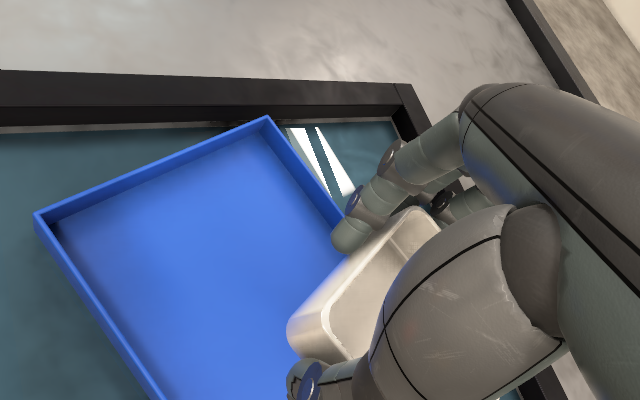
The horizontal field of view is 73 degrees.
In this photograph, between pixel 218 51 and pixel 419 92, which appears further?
pixel 419 92

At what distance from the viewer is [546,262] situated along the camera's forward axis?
78 mm

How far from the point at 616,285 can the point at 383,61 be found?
0.603 m

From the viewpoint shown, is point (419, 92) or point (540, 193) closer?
point (540, 193)

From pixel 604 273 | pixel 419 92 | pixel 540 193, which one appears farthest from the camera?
pixel 419 92

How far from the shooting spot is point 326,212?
431 mm

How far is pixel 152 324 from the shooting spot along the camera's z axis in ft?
1.047

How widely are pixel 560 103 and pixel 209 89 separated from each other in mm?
365

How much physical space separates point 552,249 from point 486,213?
0.016 meters

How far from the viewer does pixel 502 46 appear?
839 millimetres

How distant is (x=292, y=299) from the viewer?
381 millimetres

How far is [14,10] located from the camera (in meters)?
0.387

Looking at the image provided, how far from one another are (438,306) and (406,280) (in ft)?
0.036

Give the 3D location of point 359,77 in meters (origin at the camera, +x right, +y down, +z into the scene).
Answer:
(0.053, -0.164, 0.583)

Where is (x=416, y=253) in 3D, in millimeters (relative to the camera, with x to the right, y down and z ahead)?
(23, 13, 101)

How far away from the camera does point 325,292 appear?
0.601 feet

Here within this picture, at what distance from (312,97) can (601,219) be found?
43.0 centimetres

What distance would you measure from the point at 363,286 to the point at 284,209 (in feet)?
0.686

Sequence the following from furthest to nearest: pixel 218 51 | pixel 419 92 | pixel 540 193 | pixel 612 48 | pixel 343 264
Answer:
1. pixel 612 48
2. pixel 419 92
3. pixel 218 51
4. pixel 343 264
5. pixel 540 193

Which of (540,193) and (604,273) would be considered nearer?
(604,273)

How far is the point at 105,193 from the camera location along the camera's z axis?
332 millimetres

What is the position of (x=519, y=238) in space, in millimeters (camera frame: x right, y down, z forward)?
(38, 7, 83)

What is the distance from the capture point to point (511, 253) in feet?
0.271
